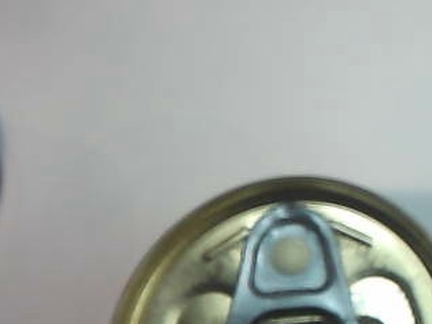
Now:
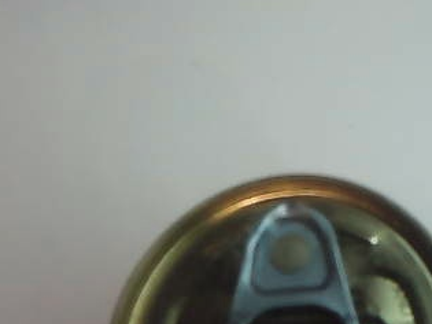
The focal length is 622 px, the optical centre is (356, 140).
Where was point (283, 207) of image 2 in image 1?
moved
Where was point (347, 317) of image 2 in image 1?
moved
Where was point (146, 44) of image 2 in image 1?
out of view
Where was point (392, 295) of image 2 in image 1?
moved
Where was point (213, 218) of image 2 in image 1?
moved
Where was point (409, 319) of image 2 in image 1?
moved
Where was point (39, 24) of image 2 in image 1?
out of view
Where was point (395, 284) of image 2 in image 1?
moved
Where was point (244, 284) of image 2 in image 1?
moved
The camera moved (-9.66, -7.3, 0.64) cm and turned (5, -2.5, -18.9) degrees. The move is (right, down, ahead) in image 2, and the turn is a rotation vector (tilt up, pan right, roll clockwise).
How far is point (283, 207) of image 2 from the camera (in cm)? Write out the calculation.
In image 1: it moved, so can't triangulate
Depth: about 10.3 cm
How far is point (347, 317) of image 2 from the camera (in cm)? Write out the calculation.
In image 1: it moved, so can't triangulate
Depth: about 9.3 cm
